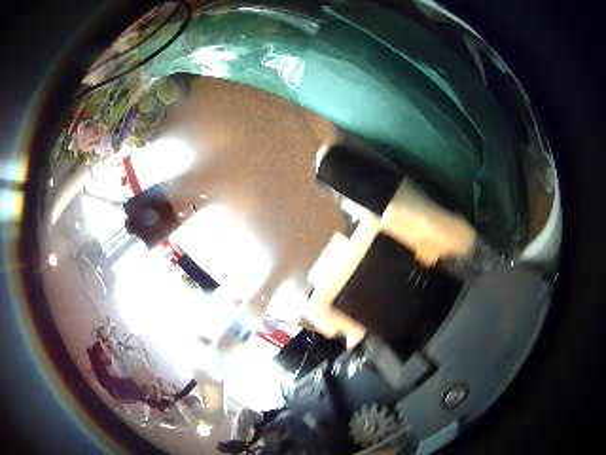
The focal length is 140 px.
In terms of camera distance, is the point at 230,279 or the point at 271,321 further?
the point at 271,321

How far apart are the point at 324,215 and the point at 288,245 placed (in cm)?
4.3

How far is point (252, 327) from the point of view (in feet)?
1.227

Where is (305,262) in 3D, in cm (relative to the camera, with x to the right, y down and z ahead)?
(0.6, 3.1, 11.2)

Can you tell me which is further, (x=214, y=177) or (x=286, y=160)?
(x=214, y=177)

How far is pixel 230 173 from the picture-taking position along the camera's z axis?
94mm

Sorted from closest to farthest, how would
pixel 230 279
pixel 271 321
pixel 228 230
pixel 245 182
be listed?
pixel 245 182 < pixel 228 230 < pixel 230 279 < pixel 271 321

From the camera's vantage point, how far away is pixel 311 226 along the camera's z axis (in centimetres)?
8.8

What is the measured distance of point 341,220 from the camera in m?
0.076

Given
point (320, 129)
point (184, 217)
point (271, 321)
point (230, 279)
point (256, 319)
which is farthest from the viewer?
point (271, 321)

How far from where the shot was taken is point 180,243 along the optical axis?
0.336 m

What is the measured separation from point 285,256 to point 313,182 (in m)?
0.072

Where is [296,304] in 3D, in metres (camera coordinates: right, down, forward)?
(-0.003, 0.107, 0.174)

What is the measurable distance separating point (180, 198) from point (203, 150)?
0.382 feet

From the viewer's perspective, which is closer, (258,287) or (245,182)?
(245,182)

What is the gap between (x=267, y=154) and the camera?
7.3 centimetres

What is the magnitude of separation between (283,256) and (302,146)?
0.292 ft

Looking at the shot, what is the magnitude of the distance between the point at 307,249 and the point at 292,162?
60 mm

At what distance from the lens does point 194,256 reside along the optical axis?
1.093ft

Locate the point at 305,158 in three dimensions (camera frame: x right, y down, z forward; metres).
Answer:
(0.004, -0.032, 0.066)

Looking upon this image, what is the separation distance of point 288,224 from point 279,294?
0.424 ft

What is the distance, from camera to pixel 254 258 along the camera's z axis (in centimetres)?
14.9

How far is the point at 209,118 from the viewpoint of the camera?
0.074 meters
